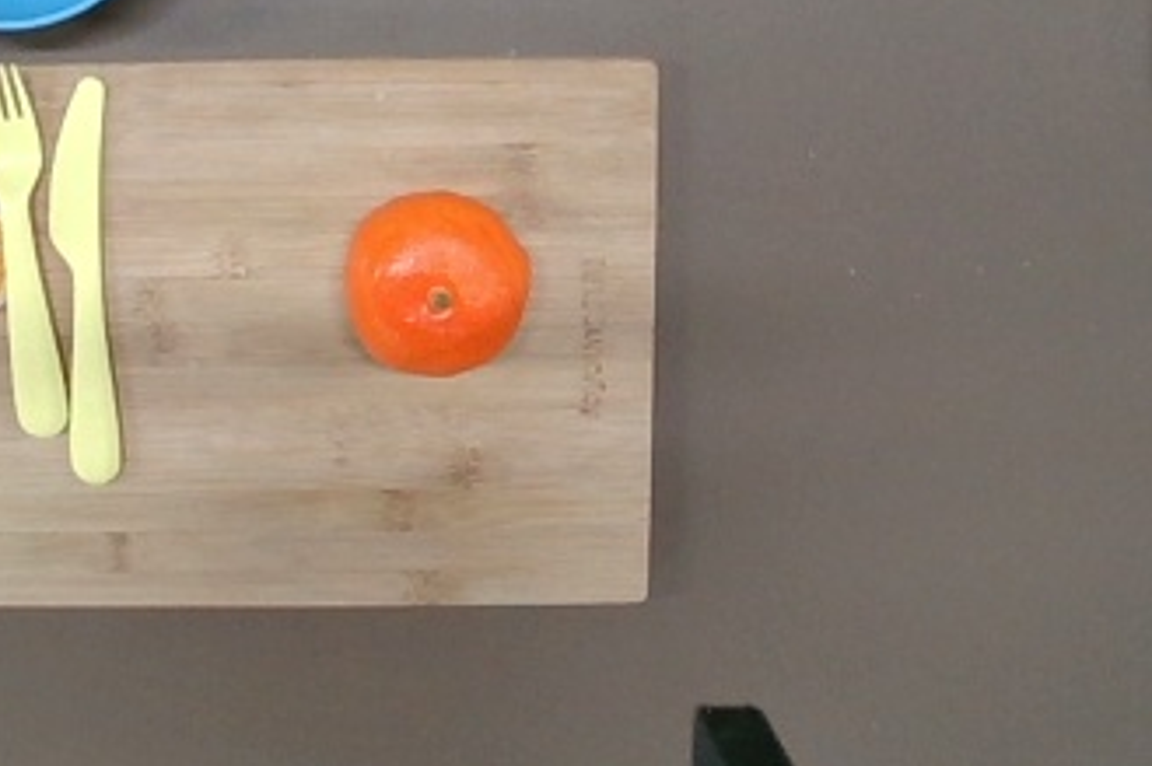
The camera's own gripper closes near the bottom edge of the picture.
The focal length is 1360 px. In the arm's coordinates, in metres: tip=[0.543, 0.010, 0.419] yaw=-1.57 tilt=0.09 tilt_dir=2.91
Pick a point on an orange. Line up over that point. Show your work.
Orange: at (435, 264)
Where the gripper would land: (376, 216)
Gap right in the image ≈ 0.023 m
Gap up in the image ≈ -0.015 m
Image right, in the arm's axes = (cos(yaw), sin(yaw)) = (cos(-1.57), sin(-1.57)) = (0.001, -1.000)
Image up, in the arm's axes = (-sin(yaw), cos(yaw)) = (1.000, 0.001)
Move = gap right × image right + gap up × image up = 0.023 × (0.001, -1.000) + (-0.015) × (1.000, 0.001) = (-0.015, -0.023) m
New position = tip + move = (0.543, 0.010) + (-0.015, -0.023) = (0.528, -0.013) m
Distance to move = √((-0.015)² + (-0.023)²) = 0.027 m
Lined up to begin with (within 0.02 m)? 0.027 ≥ 0.02, so no
